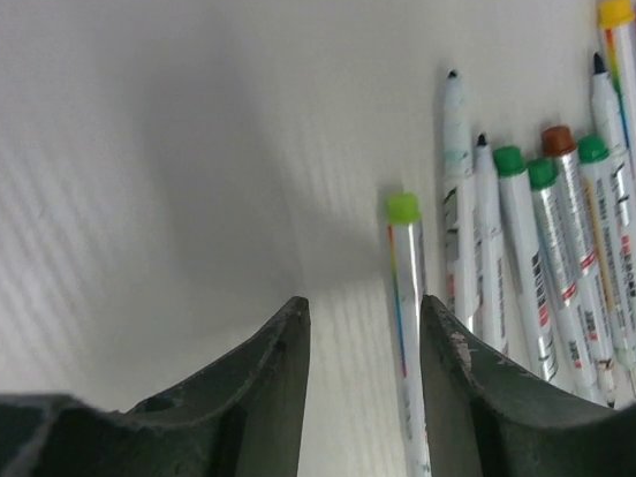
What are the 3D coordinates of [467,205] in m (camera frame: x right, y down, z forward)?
(0.047, -0.010, 0.153)

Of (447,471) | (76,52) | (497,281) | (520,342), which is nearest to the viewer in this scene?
(447,471)

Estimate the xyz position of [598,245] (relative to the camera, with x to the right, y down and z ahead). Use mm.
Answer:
(104, 3, 174)

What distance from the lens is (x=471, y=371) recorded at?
0.085 m

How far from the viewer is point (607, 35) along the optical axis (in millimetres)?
153

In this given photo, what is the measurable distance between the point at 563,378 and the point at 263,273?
0.137 metres

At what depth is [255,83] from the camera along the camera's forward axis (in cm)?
13.2

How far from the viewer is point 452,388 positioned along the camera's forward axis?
0.082 metres

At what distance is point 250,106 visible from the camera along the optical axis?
0.134m

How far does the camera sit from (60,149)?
0.410 ft

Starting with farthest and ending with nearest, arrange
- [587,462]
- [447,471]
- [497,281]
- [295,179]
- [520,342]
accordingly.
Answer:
[520,342] → [497,281] → [295,179] → [447,471] → [587,462]

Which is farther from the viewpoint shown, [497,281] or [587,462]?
[497,281]

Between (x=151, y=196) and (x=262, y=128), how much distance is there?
0.034m

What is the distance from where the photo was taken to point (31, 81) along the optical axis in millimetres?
120

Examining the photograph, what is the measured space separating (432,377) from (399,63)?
0.087 m

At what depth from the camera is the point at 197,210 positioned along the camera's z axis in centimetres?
13.8

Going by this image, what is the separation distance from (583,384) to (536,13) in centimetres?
14.6

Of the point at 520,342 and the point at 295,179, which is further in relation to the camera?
the point at 520,342

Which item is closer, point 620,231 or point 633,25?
point 633,25

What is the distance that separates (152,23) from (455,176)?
0.301 ft

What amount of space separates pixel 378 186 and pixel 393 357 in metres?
0.061

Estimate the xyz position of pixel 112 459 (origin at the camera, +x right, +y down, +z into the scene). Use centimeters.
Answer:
(-1.6, 1.8, 4.2)

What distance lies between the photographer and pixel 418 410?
0.179 m
